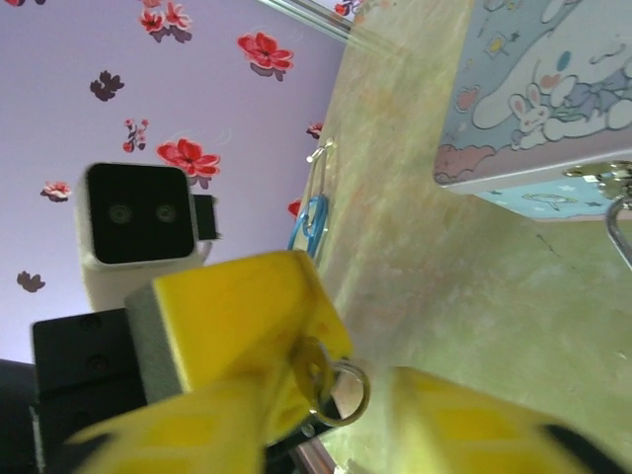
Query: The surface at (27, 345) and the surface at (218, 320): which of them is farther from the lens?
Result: surface at (27, 345)
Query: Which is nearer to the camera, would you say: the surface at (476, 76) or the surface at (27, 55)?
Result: surface at (476, 76)
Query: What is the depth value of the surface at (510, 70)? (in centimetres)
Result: 18.0
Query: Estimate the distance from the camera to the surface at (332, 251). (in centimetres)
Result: 52.6
